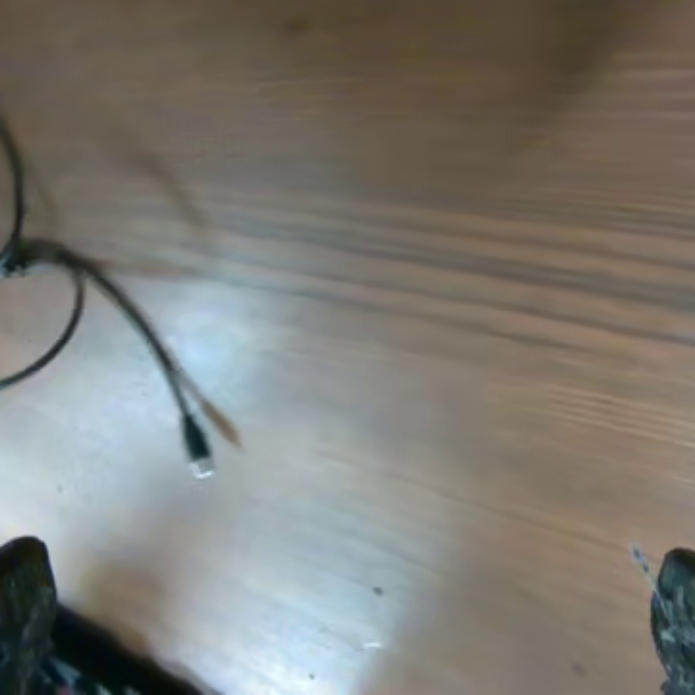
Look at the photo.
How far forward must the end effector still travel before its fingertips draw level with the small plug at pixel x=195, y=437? 18.2 centimeters.
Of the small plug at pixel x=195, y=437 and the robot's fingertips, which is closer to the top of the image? The small plug at pixel x=195, y=437.
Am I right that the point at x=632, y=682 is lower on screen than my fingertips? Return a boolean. True.
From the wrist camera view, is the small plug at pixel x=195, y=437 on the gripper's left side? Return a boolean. True
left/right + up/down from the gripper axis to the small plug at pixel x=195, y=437 7.9 centimeters left / 9.3 centimeters down.
